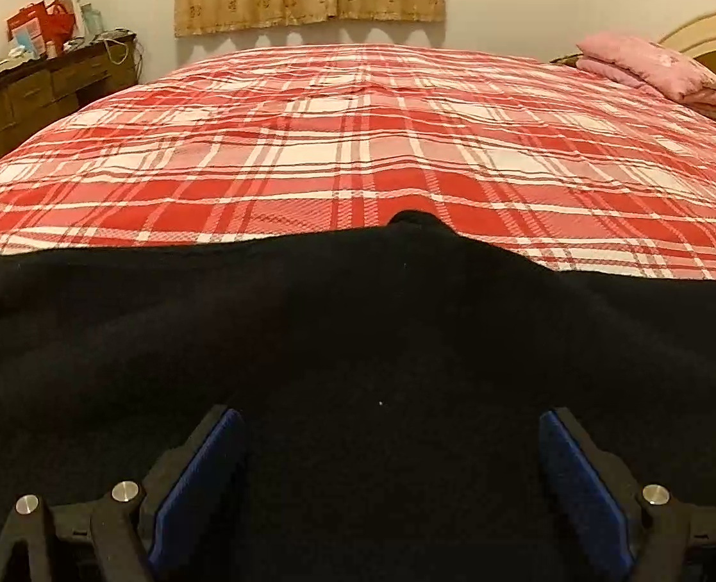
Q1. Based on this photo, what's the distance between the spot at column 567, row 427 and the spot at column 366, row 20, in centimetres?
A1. Somewhere around 241.8 cm.

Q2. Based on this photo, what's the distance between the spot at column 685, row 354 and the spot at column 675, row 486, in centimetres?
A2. Somewhere around 5.9 cm.

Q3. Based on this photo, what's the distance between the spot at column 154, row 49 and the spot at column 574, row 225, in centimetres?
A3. Somewhere around 271.3 cm.

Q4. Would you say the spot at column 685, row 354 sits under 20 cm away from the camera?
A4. Yep.

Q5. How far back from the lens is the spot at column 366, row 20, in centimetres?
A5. 189.9 cm.

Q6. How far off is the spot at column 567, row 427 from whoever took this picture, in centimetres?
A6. 8.5 cm from the camera.

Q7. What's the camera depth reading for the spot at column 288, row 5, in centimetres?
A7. I'd estimate 177.7 cm.

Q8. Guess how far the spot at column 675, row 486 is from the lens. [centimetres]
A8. Maybe 8.1 cm.

